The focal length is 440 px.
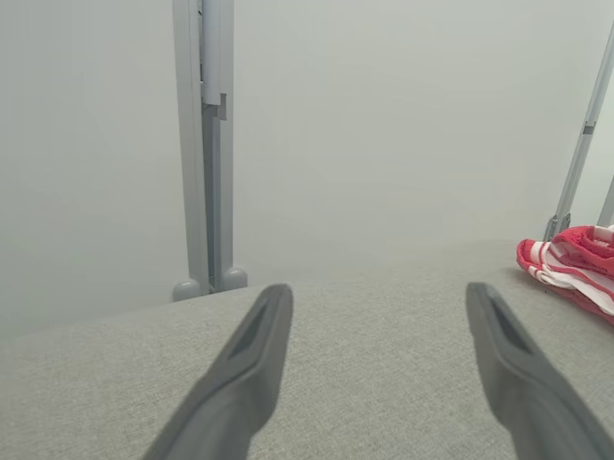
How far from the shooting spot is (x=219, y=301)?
382 millimetres

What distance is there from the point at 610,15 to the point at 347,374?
3.591 ft

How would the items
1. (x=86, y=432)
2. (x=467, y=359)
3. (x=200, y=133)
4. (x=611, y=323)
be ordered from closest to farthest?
1. (x=86, y=432)
2. (x=467, y=359)
3. (x=611, y=323)
4. (x=200, y=133)

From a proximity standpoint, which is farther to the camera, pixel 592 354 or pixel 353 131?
pixel 353 131

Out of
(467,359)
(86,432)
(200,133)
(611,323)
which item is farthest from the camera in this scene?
(200,133)

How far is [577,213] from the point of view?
110.2 centimetres

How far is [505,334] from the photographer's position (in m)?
0.079

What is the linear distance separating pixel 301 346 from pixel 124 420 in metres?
0.110

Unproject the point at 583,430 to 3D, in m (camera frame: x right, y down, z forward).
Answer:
(0.040, 0.029, 0.057)

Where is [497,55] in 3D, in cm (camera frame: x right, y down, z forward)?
(36.0, -33.5, 79.3)

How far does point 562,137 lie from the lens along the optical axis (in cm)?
98.1

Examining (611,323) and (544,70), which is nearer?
(611,323)

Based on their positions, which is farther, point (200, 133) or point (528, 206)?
point (528, 206)

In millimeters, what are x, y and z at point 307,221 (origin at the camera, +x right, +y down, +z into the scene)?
(1, -12, 734)

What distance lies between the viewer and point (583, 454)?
54 millimetres

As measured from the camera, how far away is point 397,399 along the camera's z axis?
0.821ft

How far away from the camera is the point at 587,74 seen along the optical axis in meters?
0.943

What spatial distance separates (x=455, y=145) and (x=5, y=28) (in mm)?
681

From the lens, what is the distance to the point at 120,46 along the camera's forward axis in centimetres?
51.3

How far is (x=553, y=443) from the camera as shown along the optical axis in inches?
2.28

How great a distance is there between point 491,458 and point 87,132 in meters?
0.511

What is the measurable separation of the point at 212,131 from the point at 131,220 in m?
0.152

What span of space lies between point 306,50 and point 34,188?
1.218 ft
